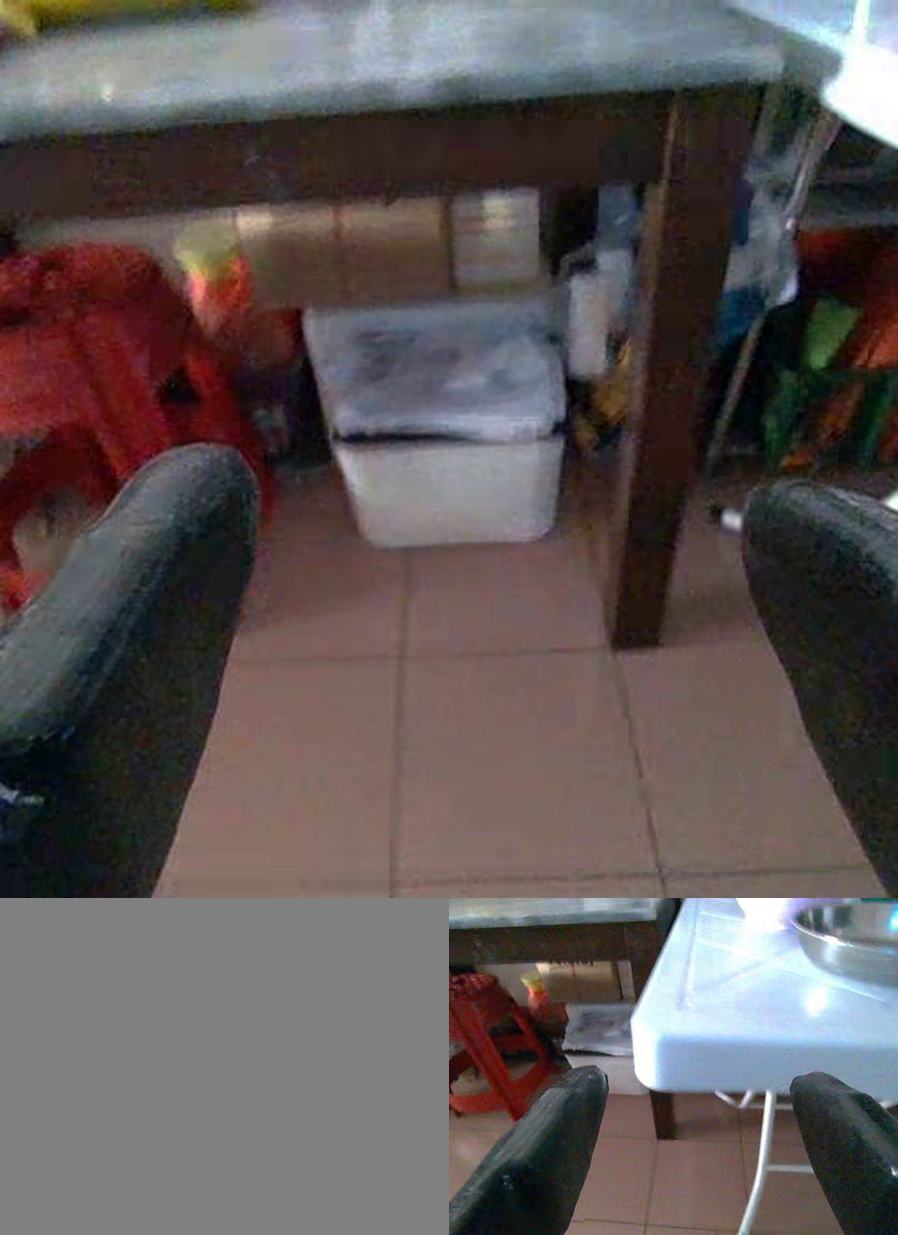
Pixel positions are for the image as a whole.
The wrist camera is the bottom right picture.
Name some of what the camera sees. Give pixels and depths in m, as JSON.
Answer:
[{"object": "white table", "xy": [731, 1031], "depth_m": 0.166}]

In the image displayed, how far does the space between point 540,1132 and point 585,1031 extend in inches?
39.50

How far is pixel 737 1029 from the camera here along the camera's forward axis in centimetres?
16.8

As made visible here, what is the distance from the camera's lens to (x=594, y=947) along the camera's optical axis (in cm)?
55.0

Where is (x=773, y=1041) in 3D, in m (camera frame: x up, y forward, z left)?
(0.011, 0.156, -0.056)

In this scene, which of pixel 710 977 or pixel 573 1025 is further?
pixel 573 1025

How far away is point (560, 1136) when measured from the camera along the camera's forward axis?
0.216 ft

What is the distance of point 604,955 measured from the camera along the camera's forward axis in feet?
1.835

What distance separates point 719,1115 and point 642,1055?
2.868 ft

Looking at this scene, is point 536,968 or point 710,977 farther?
point 536,968

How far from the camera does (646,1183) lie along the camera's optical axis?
2.777 feet

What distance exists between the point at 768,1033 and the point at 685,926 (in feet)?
0.947

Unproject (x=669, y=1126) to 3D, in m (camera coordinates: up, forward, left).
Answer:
(-0.204, 0.909, 0.012)

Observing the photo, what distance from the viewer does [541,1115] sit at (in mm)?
67

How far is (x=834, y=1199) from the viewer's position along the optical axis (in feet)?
0.243

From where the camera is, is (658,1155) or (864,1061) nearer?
(864,1061)

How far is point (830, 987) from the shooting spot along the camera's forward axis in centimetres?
21.6

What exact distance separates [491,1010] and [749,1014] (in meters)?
0.961
